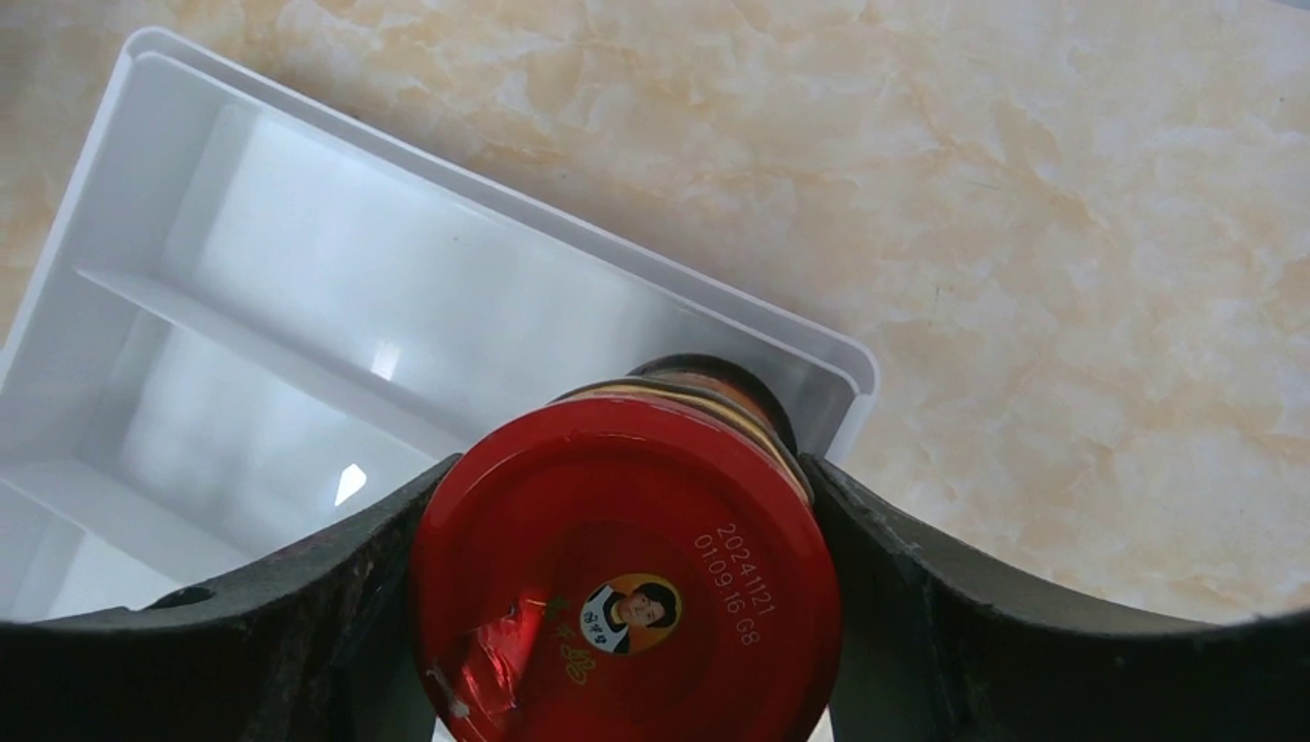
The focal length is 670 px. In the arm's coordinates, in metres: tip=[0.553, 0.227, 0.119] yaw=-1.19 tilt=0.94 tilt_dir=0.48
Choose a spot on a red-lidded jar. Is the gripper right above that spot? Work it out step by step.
Red-lidded jar: at (624, 580)
Going straight down, the gripper lands at: (637, 467)
Error right in the image ≈ 0.006 m
Error up in the image ≈ -0.012 m
Image right, in the arm's axes = (cos(yaw), sin(yaw)) = (cos(-1.19), sin(-1.19)) = (0.372, -0.928)
Image up, in the arm's axes = (-sin(yaw), cos(yaw)) = (0.928, 0.372)
Move = error right × image right + error up × image up = 0.006 × (0.372, -0.928) + (-0.012) × (0.928, 0.372) = (-0.009, -0.010) m
Target = tip + move = (0.553, 0.227) + (-0.009, -0.010) = (0.544, 0.217) m
Distance to move = √((-0.009)² + (-0.010)²) = 0.013 m
Lined up (within 0.02 m)? 0.013 < 0.02, so yes
